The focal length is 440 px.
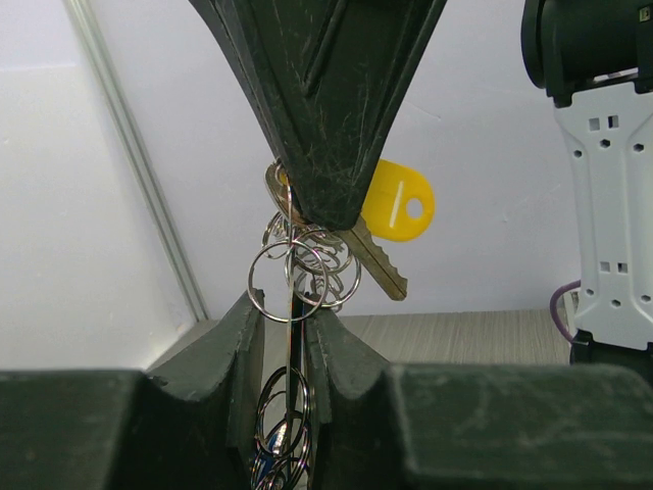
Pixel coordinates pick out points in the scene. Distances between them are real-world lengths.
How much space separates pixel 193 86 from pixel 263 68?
2.461 feet

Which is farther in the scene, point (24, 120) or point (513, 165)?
point (24, 120)

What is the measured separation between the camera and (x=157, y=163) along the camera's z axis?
87.7cm

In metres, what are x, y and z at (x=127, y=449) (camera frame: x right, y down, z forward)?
(-0.015, 0.015, 0.031)

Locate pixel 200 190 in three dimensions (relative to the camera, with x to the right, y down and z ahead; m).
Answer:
(-0.252, -0.109, 0.862)

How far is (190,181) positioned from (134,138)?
148 mm

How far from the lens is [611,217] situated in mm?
325

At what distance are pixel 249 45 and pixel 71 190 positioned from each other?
785 millimetres

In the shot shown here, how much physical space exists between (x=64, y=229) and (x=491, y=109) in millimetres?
709

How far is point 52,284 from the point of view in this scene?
70.2 centimetres

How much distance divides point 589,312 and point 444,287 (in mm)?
392

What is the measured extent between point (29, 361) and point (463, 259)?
0.710 metres

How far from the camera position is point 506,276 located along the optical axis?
71.2 cm

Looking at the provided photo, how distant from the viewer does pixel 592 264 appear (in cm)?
34.8

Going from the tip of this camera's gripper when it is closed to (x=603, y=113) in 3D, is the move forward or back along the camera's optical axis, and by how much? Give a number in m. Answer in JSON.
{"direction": "forward", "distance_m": 0.154}

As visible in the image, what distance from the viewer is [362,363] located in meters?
0.084

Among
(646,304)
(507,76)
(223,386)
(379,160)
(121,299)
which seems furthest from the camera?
(121,299)

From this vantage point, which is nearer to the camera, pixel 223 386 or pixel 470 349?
pixel 223 386

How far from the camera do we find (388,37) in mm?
115

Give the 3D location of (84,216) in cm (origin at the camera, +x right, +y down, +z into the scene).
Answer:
(-44.3, -5.2, 76.9)

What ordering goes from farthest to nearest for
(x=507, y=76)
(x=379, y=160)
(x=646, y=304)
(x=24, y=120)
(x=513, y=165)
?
(x=24, y=120)
(x=513, y=165)
(x=507, y=76)
(x=646, y=304)
(x=379, y=160)

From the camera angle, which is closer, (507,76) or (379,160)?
(379,160)

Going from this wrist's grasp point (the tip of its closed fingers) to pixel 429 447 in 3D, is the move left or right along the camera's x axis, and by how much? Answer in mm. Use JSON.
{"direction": "right", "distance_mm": 22}

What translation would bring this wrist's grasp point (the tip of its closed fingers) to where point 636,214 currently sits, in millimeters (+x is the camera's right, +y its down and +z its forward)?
(225, -39, 167)

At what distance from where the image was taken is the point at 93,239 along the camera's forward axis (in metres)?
0.782

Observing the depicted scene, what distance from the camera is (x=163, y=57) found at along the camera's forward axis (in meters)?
0.776

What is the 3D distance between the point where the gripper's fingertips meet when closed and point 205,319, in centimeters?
88.2
